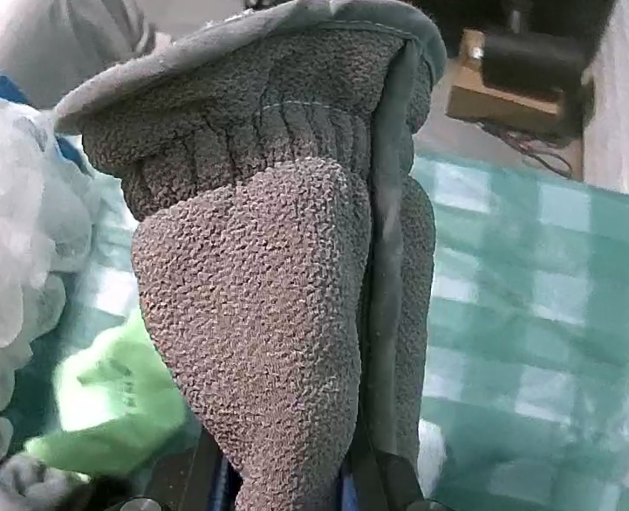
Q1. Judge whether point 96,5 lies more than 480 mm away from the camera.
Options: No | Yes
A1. Yes

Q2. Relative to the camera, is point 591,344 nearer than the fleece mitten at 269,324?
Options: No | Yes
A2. No

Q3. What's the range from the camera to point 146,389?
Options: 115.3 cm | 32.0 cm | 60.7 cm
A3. 32.0 cm

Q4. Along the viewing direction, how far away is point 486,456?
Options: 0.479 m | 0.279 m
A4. 0.279 m

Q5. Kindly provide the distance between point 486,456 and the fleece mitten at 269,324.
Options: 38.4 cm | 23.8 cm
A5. 23.8 cm

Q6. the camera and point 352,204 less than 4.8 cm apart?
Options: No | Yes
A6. No

